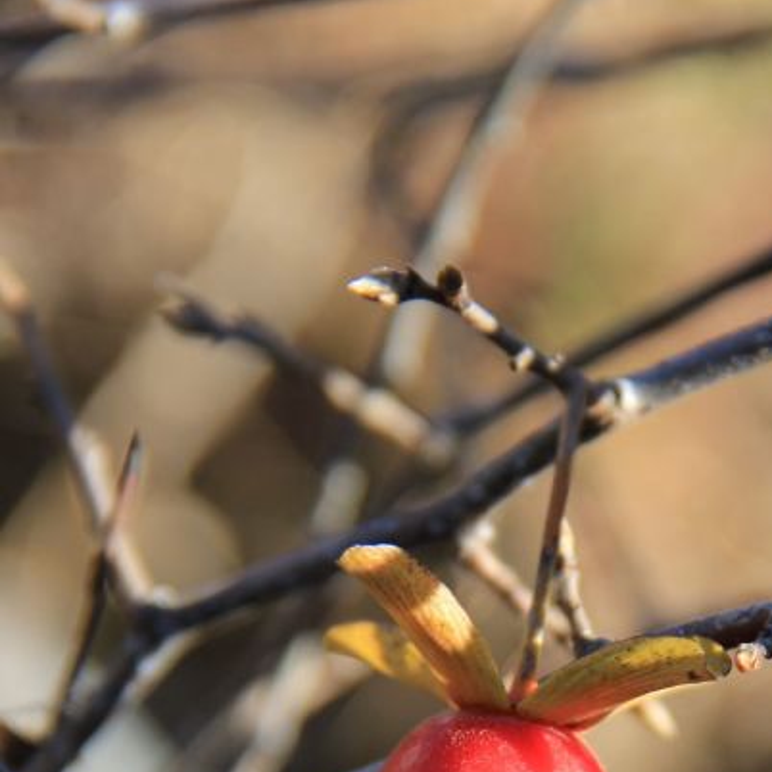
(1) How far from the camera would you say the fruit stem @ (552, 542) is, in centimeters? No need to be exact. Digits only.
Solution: 19
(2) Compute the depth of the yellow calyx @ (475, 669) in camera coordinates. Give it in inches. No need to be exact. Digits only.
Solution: 7
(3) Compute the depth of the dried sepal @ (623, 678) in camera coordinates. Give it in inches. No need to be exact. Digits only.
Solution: 7
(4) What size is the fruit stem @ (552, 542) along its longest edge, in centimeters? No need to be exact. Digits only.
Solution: 2
